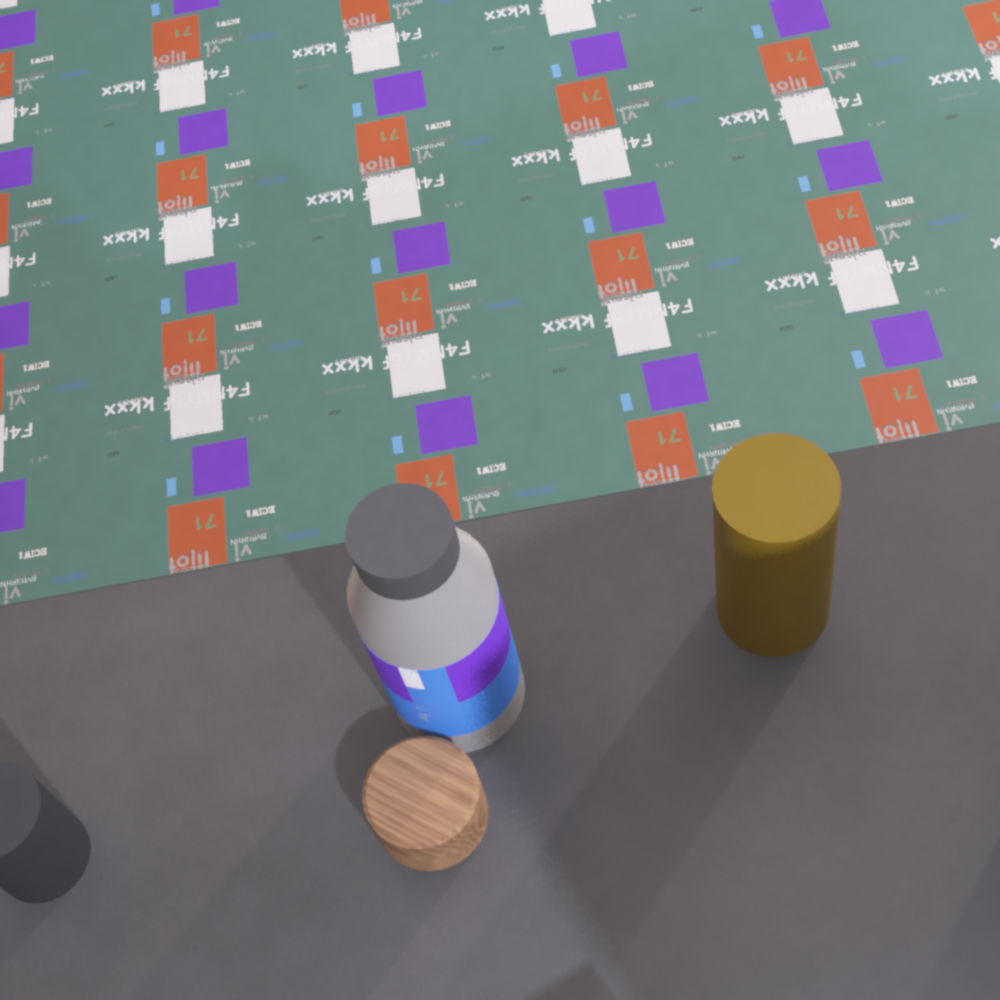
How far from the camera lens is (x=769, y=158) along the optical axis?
1682mm

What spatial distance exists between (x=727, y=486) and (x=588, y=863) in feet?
0.414

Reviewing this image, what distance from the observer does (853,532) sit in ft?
1.804

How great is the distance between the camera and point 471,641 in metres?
0.469

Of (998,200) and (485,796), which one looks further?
(998,200)

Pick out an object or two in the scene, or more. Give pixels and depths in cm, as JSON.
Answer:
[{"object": "cylinder", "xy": [775, 542], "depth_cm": 46.4}]

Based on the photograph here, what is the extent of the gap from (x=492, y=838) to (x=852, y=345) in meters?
1.123

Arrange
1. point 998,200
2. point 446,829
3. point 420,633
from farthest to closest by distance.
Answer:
point 998,200
point 446,829
point 420,633

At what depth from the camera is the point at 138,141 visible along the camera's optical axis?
1.814m

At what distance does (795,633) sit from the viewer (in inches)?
20.35

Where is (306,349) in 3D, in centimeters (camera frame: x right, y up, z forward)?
(-19.5, 15.1, 163.6)

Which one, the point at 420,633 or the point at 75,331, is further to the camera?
the point at 75,331

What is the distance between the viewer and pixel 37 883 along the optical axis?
507 mm

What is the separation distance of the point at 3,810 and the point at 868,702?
0.270 m

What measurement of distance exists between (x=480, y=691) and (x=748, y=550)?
3.63 inches

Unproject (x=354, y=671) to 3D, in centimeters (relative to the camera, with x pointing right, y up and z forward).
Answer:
(-4.9, -5.8, 54.8)

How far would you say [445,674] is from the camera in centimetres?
47.6

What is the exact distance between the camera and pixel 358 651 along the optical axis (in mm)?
552
